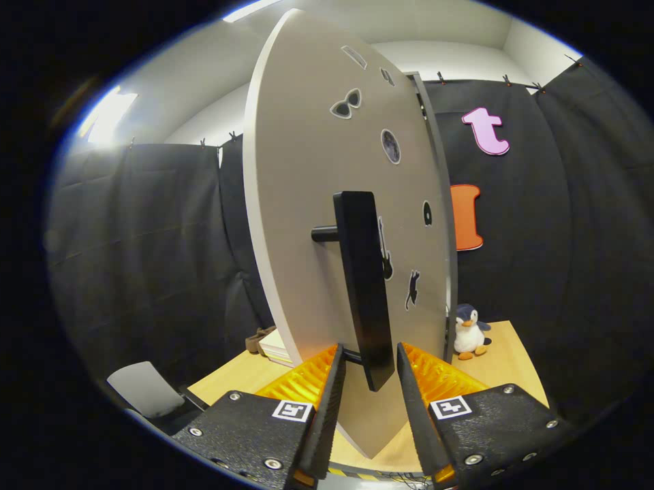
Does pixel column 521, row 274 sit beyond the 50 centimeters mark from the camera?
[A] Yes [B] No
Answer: [A]
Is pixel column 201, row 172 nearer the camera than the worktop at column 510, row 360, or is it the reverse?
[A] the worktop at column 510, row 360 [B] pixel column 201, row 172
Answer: [A]
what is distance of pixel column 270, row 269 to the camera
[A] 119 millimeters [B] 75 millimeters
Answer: [A]
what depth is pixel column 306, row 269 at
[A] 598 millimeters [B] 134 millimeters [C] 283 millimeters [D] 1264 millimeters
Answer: [B]
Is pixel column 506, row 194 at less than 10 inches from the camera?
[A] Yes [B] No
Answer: [B]
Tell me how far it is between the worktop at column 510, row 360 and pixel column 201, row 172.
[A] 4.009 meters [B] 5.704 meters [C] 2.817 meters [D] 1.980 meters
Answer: [D]
